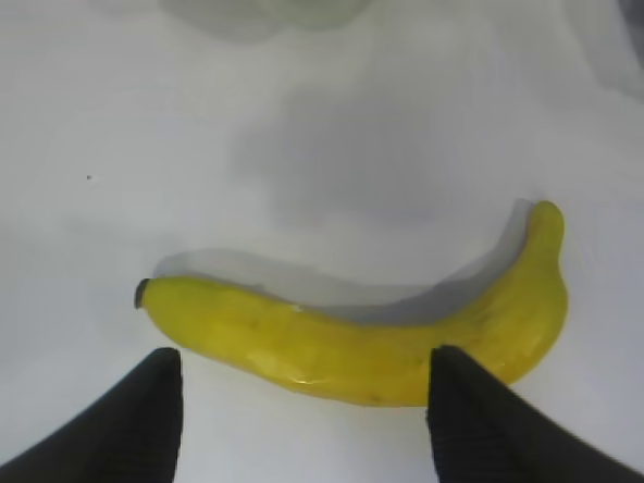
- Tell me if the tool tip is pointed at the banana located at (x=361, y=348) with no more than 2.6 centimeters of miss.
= no
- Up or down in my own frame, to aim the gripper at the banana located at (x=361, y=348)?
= down
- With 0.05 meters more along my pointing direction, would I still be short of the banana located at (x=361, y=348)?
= yes
